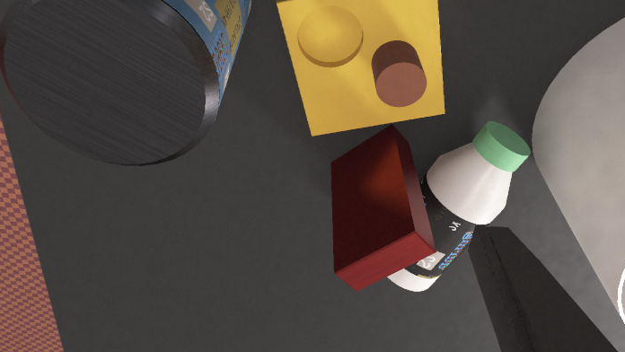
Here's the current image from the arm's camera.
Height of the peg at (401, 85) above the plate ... 2.6 cm
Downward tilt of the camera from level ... 50 degrees
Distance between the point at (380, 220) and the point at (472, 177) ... 6.7 cm
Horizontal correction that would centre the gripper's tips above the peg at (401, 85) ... 8.5 cm
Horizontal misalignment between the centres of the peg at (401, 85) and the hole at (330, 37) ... 3.9 cm
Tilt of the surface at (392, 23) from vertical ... 90 degrees
